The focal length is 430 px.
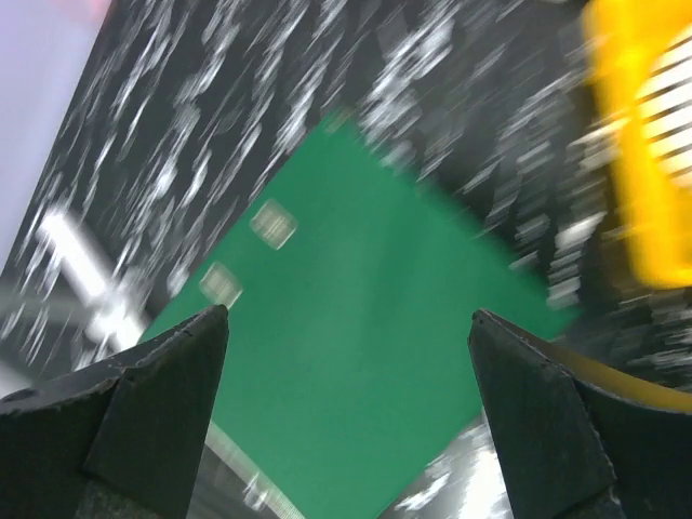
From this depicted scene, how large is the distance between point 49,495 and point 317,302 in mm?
327

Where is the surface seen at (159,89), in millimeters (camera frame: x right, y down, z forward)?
(-263, -241, 578)

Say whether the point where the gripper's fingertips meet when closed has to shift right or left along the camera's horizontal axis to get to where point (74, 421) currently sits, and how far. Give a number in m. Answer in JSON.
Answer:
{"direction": "left", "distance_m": 0.043}

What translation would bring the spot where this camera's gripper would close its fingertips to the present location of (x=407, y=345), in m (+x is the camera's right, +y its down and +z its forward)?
(0.053, 0.053, 0.230)

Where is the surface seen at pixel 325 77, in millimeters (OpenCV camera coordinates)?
(-28, -217, 490)

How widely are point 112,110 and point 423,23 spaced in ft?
1.46

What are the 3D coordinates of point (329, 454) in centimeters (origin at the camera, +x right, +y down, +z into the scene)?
(-2.0, 17.7, 39.2)

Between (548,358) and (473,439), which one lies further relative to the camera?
(473,439)

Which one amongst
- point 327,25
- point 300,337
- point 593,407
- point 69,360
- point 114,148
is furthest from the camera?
point 114,148

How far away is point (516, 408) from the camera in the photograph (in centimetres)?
10.8

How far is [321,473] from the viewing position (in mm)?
393

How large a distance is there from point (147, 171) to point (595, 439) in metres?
0.60

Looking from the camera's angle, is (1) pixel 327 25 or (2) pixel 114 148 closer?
(1) pixel 327 25

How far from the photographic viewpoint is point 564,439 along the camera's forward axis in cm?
8.4

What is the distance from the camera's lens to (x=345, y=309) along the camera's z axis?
0.39 metres

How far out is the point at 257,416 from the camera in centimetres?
40.3

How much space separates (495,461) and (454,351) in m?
0.10

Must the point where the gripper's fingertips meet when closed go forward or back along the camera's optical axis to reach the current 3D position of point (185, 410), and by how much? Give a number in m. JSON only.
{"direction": "back", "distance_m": 0.036}

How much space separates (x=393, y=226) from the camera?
38.0 cm

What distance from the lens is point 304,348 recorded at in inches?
15.50

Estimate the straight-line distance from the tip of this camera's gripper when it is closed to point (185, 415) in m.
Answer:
0.06

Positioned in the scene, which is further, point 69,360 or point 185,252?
point 69,360

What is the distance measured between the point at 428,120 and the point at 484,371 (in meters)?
0.36

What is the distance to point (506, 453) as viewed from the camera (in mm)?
116

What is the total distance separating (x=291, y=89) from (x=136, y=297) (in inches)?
12.54

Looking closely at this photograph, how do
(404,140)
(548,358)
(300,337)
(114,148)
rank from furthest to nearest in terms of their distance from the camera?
(114,148) → (404,140) → (300,337) → (548,358)

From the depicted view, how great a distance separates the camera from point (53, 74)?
2.045 ft
